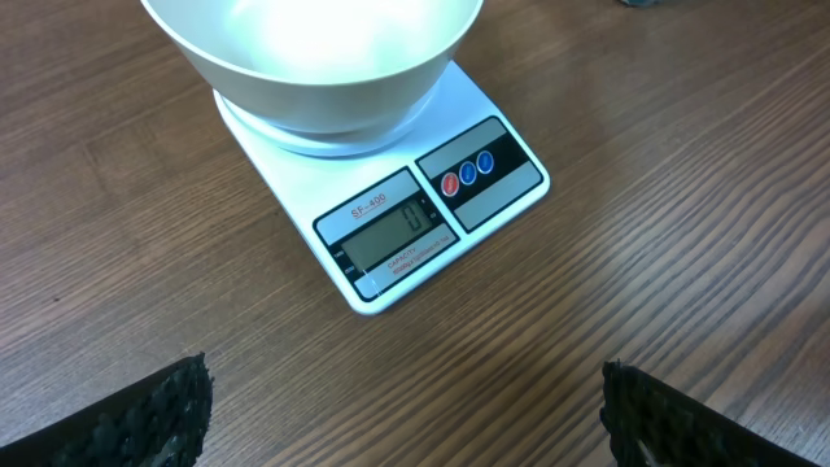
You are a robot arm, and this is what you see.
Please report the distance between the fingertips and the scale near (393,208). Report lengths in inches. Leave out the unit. 6.3
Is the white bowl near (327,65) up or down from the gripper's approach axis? up
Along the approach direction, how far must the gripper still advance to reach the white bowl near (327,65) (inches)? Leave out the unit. 8.1
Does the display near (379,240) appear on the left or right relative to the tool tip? left
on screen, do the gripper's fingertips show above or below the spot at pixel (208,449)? Above
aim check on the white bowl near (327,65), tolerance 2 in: No
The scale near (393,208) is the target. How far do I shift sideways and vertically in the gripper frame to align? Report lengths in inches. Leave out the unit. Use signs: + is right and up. [-0.5, -0.9]
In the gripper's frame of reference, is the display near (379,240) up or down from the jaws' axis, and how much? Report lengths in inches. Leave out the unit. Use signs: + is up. -1.4
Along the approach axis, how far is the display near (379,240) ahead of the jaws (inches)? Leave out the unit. 5.6
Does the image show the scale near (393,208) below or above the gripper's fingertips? Above
